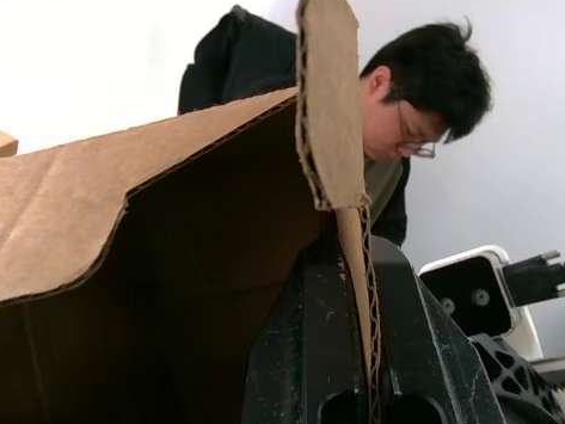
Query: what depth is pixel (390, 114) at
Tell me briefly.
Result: It's about 866 mm away.
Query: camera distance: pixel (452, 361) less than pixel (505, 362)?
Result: yes
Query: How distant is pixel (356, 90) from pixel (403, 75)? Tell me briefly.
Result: Just about 830 mm.
